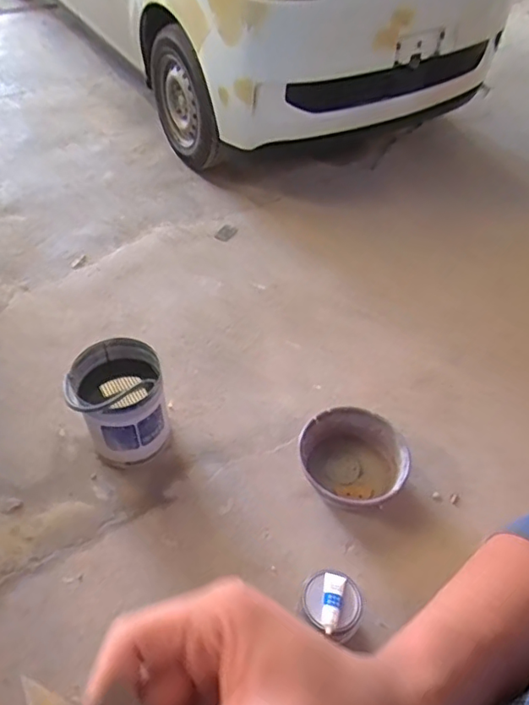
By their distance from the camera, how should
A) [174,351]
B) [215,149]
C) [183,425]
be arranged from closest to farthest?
[183,425], [174,351], [215,149]

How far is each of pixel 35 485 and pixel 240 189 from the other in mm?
1755

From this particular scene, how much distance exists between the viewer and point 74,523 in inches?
64.17

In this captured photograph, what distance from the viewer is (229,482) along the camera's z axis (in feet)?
5.71

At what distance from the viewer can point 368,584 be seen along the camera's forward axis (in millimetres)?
1549

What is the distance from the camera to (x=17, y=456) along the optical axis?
70.56 inches

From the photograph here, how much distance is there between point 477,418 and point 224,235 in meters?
1.38

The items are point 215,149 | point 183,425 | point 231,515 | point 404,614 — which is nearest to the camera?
point 404,614

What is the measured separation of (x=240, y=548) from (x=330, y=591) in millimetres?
330

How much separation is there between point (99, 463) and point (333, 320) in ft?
3.32

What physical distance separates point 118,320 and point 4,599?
110.5 cm

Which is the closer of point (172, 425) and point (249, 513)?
point (249, 513)

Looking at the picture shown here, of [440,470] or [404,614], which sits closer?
[404,614]

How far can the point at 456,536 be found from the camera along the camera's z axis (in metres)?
1.60

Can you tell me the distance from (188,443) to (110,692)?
1706mm

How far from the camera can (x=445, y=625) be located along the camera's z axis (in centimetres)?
27.9

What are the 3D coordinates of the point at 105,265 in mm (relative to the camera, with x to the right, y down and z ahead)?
(-682, -371, 2336)

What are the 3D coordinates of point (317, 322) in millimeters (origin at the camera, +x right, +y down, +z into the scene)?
(206, -118, 2148)

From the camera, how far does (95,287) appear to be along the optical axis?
7.528ft

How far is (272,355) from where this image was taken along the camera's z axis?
2.08 meters

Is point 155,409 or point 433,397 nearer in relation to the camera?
point 155,409

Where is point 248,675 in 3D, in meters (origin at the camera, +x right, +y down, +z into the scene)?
(-0.006, 0.126, 0.209)

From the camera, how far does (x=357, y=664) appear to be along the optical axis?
0.24 metres
